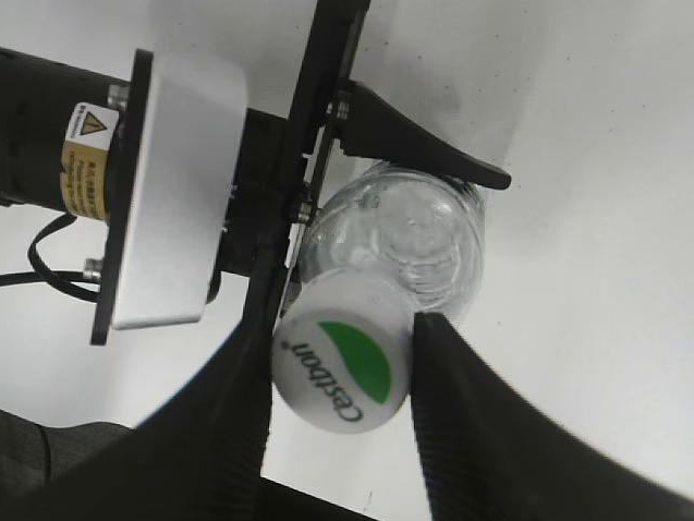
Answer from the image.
Prompt: Determine whether the white cap at pixel (341, 368) is positioned at a distance of less than 5.5 cm from the camera. Reply YES or NO.
Response: NO

Prompt: Determine whether the surface at (26, 227) is positioned at a distance of less than 47 cm from the camera. Reply YES or NO.
Response: YES

Prompt: Determine whether the surface at (467, 167) is positioned at a distance of less than 51 cm from the camera. Reply YES or NO.
Response: YES

Prompt: Determine whether the surface at (92, 184) is positioned at a distance of less than 40 cm from the camera. Reply YES or NO.
Response: YES

Prompt: Determine whether the surface at (416, 118) is positioned at a distance of less than 49 cm from the camera. Reply YES or NO.
Response: YES

Prompt: Determine whether the surface at (463, 358) is positioned at a distance of less than 5 cm from the camera. Reply YES or NO.
Response: NO

Prompt: Where along the depth axis is the surface at (661, 171), counting from the camera?
Response: 24.6 cm

Prompt: How far do you reckon the surface at (92, 184) is from the white cap at pixel (341, 368)?
Response: 13.1 cm

